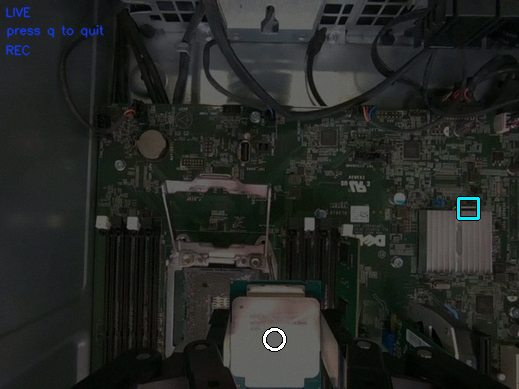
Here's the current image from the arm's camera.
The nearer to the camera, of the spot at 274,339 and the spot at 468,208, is the spot at 274,339.
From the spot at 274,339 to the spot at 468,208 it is 0.16 m.
